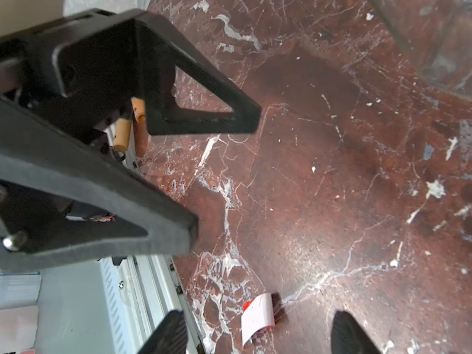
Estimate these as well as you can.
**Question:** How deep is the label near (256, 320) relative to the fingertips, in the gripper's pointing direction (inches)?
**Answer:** 3.4in

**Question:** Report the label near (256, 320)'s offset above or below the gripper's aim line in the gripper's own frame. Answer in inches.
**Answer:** 4.6in down

